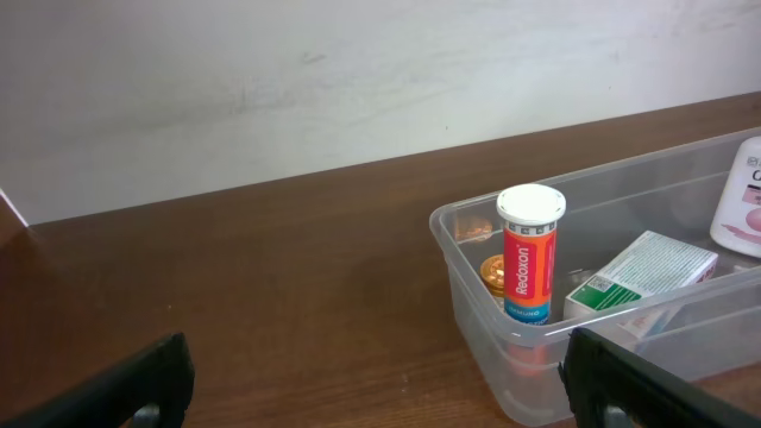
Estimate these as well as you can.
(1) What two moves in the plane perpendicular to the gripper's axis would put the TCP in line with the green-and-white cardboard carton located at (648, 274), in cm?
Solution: right: 20.5 centimeters, down: 9.7 centimeters
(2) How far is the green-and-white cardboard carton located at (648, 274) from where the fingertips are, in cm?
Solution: 28.6 centimeters
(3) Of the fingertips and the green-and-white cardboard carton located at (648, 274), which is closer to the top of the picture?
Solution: the green-and-white cardboard carton located at (648, 274)
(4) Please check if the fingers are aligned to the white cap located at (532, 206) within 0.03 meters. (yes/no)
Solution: no
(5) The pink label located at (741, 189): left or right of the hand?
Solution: right
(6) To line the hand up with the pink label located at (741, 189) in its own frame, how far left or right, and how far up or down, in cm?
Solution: right: 29.3 centimeters, down: 4.6 centimeters
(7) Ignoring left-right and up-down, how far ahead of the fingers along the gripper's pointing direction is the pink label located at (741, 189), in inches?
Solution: 8.6 inches
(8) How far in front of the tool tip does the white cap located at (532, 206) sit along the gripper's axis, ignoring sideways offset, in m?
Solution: 0.114 meters
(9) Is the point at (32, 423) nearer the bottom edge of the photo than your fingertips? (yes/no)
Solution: yes
